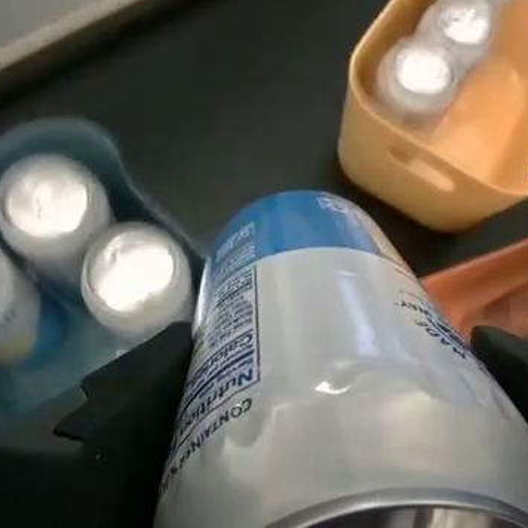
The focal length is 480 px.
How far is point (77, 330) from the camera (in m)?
0.373
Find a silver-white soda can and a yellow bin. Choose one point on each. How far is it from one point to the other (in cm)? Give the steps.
Silver-white soda can: at (54, 211), depth ≈ 27.2 cm
Yellow bin: at (450, 172), depth ≈ 35.8 cm
Offset in the image plane ≈ 25.6 cm
Depth offset = 35.8 − 27.2 = 8.6 cm
Straight-line distance = √(offset in the image plane² + depth offset²) = √(25.6² + 8.6²) = 27.0 cm
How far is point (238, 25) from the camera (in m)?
0.517
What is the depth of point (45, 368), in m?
0.357
